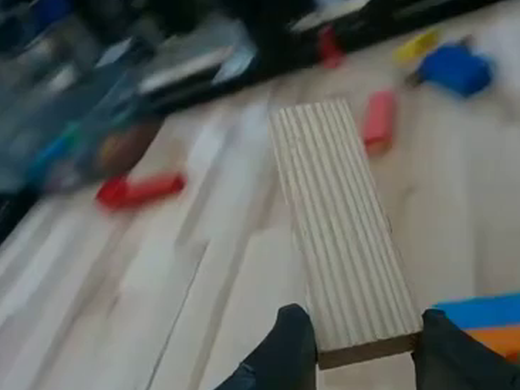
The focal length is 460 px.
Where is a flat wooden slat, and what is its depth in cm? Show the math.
Location: (338, 229)
Edges: (298, 240), (386, 221)
Span in the image = sqrt((386 - 298)^2 + (240 - 221)^2) = 90 px
Real span ≈ 2.2 cm
Distance = focal length * real span / span in the image = 460 * 2.2 / 90 = 11.2 cm
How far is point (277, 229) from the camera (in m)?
0.379
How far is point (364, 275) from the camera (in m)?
0.105
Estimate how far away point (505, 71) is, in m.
0.398
